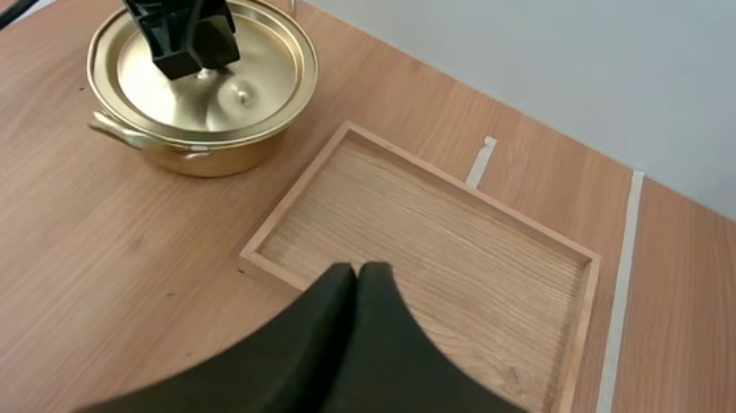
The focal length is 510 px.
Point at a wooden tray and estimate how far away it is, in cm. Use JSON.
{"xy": [498, 286], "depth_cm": 42.4}
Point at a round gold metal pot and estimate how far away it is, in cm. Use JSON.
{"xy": [213, 122], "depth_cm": 37.1}
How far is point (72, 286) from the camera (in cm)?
34.5
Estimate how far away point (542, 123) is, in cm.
57.2
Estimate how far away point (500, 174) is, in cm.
51.0
